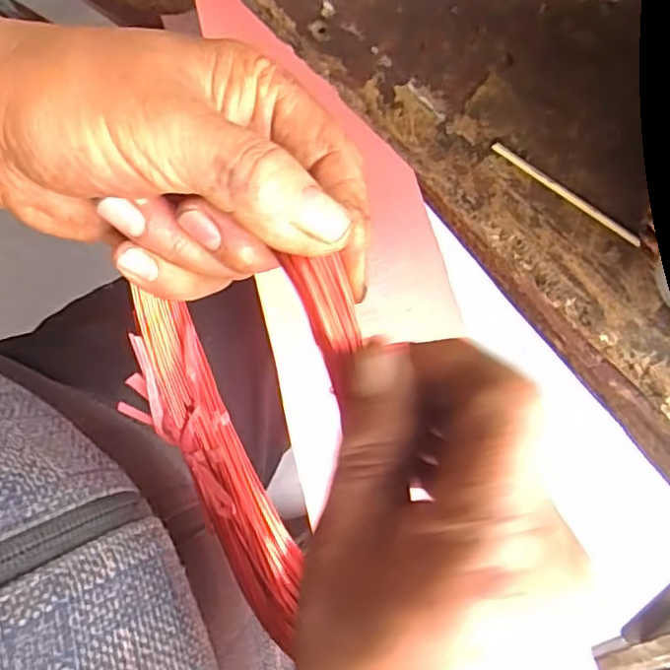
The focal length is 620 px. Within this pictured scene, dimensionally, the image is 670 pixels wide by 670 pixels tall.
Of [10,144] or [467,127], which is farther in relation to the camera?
[467,127]

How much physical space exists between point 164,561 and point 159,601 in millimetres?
12

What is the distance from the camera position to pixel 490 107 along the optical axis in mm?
325

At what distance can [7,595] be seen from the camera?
0.153m

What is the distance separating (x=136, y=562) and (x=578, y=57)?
0.326m

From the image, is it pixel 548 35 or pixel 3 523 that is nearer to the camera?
pixel 3 523

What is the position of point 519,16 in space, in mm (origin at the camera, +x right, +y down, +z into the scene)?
(101, -175, 338)

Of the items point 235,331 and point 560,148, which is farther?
point 235,331

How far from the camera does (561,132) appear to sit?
1.062 feet

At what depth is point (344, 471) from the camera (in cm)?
18.1

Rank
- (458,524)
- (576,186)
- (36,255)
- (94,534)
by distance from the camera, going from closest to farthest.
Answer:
(458,524), (94,534), (576,186), (36,255)

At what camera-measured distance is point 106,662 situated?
0.555 ft

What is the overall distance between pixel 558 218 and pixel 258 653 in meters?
0.264

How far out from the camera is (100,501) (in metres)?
0.185

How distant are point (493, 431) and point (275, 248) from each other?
8.7cm

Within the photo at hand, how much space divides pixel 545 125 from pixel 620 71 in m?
0.052

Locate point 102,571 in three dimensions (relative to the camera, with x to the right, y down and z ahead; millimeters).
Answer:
(-65, 66, 173)

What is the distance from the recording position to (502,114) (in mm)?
324

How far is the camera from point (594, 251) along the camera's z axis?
30.6 centimetres

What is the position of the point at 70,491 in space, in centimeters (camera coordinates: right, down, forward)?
(-7.7, 4.5, 17.9)

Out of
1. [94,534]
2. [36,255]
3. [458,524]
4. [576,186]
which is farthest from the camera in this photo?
[36,255]

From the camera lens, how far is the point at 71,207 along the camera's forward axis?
0.701 feet

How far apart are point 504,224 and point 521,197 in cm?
1.7
